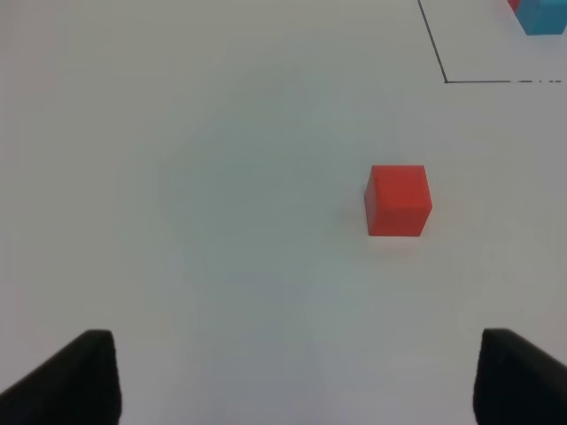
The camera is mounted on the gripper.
Question: Work out how far the red cube at (396, 197) is from the camera's viewpoint. Round it.
Answer: It's roughly 39 centimeters from the lens.

Question: What's the actual width across the red cube at (396, 197)? Round it.
Answer: 5 centimeters

Question: how far away is the red cube at (396, 197) from the cyan cube at (540, 17)
Round it.
Answer: Looks like 32 centimeters.

Question: Estimate the camera's range to the cyan cube at (540, 17). Round it.
Answer: About 56 centimeters from the camera.

